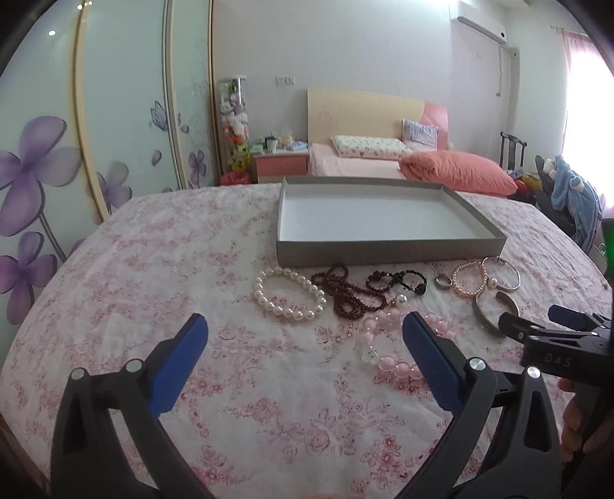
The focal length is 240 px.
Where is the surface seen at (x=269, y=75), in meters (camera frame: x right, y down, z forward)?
(-0.341, -1.626, 1.726)

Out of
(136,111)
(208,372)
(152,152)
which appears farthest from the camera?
(152,152)

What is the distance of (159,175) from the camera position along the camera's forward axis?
3.768ft

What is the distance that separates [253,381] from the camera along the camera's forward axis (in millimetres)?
154

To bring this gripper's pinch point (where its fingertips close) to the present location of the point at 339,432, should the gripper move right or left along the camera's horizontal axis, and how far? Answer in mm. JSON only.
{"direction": "right", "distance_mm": 23}

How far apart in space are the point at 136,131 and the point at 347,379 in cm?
133.7

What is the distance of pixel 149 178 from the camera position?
41.10 inches

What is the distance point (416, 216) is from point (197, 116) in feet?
6.13

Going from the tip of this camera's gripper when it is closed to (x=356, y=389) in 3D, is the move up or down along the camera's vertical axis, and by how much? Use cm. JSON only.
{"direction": "down", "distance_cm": 6.7}

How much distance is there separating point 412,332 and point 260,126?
2.33m

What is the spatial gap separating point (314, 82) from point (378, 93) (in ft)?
2.05

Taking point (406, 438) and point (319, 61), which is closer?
point (406, 438)

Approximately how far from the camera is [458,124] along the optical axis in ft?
6.55

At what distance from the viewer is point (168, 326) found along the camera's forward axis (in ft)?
0.62

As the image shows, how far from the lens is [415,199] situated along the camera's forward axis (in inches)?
16.40

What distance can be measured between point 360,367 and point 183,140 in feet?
5.64

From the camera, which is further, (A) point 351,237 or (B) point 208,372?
(A) point 351,237

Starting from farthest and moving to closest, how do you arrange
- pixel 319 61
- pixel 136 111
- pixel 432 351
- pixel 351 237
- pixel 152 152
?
pixel 319 61 > pixel 152 152 > pixel 136 111 > pixel 351 237 > pixel 432 351

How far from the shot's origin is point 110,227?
0.35 m

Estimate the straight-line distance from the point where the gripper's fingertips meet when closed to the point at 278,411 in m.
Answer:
0.08

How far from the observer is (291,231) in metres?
0.32

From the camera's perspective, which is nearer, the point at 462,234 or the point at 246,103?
the point at 462,234

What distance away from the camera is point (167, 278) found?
0.24 meters

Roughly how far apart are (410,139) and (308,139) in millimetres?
991

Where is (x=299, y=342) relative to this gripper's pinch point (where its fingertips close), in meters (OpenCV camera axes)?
(-0.005, 0.041, 0.054)

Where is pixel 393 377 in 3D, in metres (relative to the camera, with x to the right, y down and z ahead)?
(0.068, 0.098, 0.155)

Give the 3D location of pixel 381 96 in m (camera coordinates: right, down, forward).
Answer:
(0.725, -1.480, 1.827)
